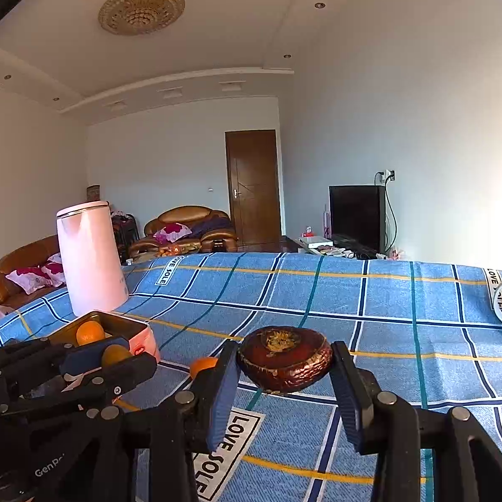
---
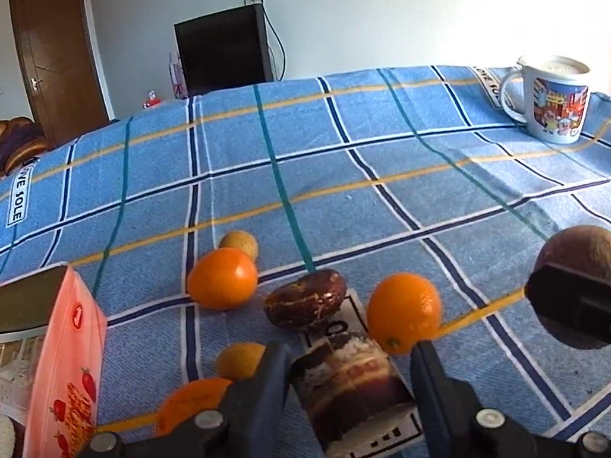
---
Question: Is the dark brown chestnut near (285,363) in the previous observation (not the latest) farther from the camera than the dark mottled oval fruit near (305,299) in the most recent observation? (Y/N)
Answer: N

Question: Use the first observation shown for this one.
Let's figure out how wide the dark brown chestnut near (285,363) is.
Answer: about 41 millimeters

